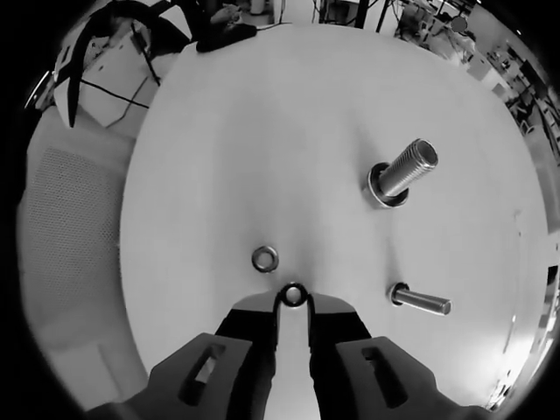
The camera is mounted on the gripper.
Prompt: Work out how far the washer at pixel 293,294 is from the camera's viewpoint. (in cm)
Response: In this image, the depth of the washer at pixel 293,294 is roughly 11.8 centimeters.

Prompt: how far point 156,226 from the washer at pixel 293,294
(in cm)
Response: Going straight from point 156,226 to the washer at pixel 293,294 covers 12.9 centimeters.

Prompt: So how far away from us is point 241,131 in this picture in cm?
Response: The camera depth at point 241,131 is 15.3 centimeters.

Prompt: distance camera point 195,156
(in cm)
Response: The camera is separated from point 195,156 by 14.9 centimeters.

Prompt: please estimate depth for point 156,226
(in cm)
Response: The distance from the camera to point 156,226 comes out to 13.5 centimeters.

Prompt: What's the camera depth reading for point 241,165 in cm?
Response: The distance between the lens and point 241,165 is 14.5 centimeters.

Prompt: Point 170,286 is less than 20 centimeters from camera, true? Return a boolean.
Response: true

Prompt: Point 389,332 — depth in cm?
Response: Seen from the camera, point 389,332 lies at a depth of 10.8 centimeters.

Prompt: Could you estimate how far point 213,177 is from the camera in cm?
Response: Point 213,177 lies at roughly 14.3 centimeters from the camera.

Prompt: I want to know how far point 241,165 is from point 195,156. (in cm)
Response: The segment joining point 241,165 and point 195,156 has a length of 4.8 centimeters.

